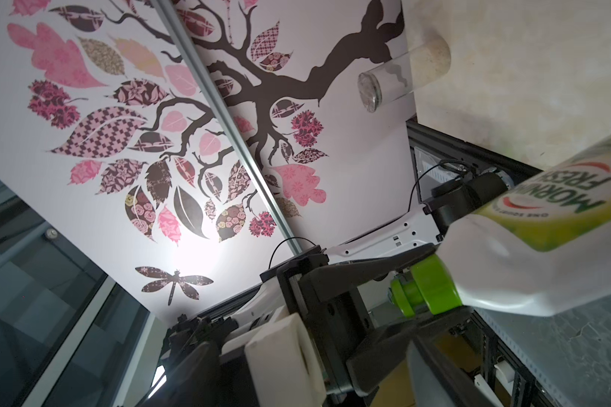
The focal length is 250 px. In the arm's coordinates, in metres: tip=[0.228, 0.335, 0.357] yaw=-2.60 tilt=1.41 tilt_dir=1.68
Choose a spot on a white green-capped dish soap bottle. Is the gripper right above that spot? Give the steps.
White green-capped dish soap bottle: pixel (577, 234)
Going straight down, the gripper lands at: (315, 356)
Error right in the image ≈ 0.001 m
Error up in the image ≈ -0.012 m (as if seen from straight overhead; perspective puts the point's pixel above the landing spot)
Image right, in the arm's axes = (cos(yaw), sin(yaw)) = (cos(-2.60), sin(-2.60)) = (-0.857, -0.516)
Image up, in the arm's axes = (-sin(yaw), cos(yaw)) = (0.516, -0.857)
Move = error right * image right + error up * image up = 0.001 * (-0.857, -0.516) + (-0.012) * (0.516, -0.857) = (-0.007, 0.010) m
Target = tip + move = (0.228, 0.335) + (-0.007, 0.010) = (0.221, 0.345) m
Length of the move = sqrt((-0.007)^2 + 0.010^2) = 0.012 m
Lined up (within 0.02 m)? 0.012 < 0.02, so yes
